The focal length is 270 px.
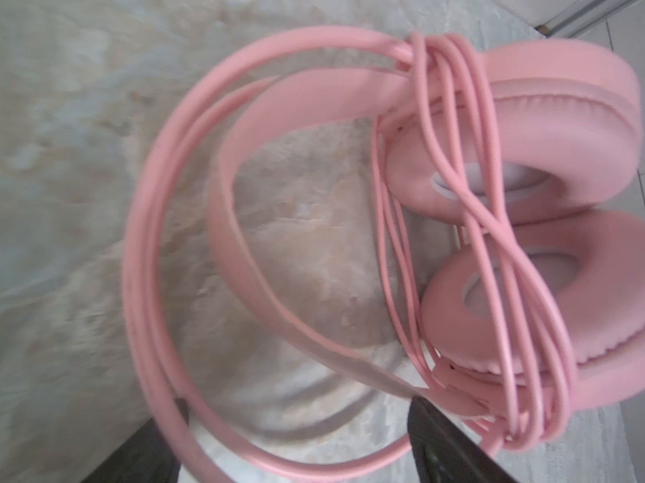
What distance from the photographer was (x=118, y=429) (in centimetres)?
8.6

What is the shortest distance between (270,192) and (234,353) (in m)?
0.07

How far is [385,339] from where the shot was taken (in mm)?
164

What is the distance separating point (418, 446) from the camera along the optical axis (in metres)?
0.09

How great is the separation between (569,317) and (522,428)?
0.146ft

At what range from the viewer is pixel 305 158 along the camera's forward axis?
15.1 centimetres

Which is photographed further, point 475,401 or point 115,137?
point 475,401

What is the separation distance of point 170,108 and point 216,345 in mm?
97

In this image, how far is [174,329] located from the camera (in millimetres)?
101

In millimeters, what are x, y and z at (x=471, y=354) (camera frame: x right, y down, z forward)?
(65, 47, 124)

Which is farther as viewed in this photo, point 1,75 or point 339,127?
point 339,127

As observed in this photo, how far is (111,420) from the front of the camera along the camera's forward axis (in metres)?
0.09

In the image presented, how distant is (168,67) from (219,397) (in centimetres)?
13.5

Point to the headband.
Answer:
[226,234]

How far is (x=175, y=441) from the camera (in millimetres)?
72

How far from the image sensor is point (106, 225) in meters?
0.09

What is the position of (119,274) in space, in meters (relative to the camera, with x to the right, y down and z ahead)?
(-0.076, 0.011, 0.094)

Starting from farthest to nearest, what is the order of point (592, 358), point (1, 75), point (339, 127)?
1. point (339, 127)
2. point (592, 358)
3. point (1, 75)
